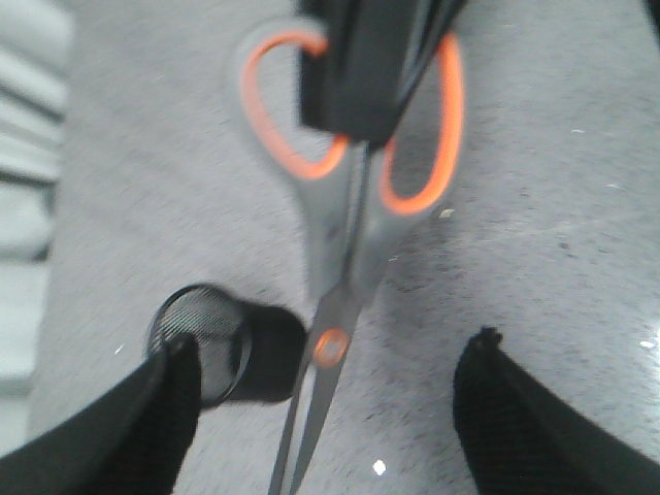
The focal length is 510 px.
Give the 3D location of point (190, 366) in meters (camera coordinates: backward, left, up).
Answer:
(-0.101, 0.028, -0.028)

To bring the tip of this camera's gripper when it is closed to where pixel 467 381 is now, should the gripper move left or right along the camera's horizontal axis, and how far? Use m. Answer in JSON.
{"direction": "right", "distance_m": 0.029}

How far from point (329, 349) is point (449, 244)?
0.759 ft

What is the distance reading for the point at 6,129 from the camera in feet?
1.896

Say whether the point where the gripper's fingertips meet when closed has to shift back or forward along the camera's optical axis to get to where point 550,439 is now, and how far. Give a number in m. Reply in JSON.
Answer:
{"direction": "back", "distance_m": 0.042}

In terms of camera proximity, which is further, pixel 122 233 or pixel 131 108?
pixel 131 108

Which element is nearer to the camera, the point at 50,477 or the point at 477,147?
the point at 50,477

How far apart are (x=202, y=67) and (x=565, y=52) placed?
362 millimetres

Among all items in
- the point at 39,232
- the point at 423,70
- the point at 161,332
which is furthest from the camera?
the point at 39,232

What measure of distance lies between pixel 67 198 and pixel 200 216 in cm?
19.5

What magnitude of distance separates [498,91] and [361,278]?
11.38 inches

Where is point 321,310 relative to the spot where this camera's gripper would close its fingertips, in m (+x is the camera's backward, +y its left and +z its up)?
(-0.056, 0.003, 0.004)

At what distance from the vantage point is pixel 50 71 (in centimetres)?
64.7

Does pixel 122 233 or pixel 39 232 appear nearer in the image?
pixel 122 233

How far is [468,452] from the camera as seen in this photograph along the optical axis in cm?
10.5

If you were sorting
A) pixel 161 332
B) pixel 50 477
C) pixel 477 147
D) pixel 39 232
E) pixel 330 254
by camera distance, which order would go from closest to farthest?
pixel 50 477
pixel 330 254
pixel 161 332
pixel 477 147
pixel 39 232

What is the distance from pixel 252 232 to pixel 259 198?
0.033 meters

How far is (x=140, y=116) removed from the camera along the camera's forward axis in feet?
1.889

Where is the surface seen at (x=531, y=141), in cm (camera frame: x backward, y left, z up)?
(-37.9, -14.9, 6.3)

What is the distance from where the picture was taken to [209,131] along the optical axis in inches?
20.71

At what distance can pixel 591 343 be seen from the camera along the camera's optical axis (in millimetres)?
329

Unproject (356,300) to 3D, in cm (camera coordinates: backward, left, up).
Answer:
(-17.4, -0.9, -2.5)

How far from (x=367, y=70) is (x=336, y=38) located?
12 millimetres

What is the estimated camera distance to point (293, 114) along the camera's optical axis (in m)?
0.486

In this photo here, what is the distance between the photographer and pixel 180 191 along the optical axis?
1.702 feet

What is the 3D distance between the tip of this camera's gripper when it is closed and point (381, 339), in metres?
0.279

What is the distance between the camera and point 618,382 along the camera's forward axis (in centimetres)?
31.8
